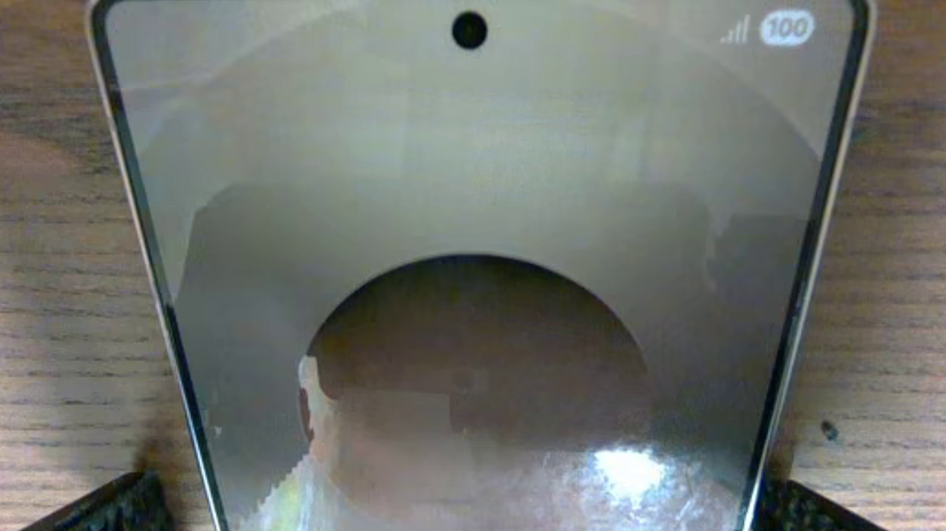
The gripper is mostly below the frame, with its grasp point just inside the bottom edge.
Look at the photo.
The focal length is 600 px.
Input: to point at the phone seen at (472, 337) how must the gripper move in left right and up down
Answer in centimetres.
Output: right: 0.1 cm, up: 3.3 cm
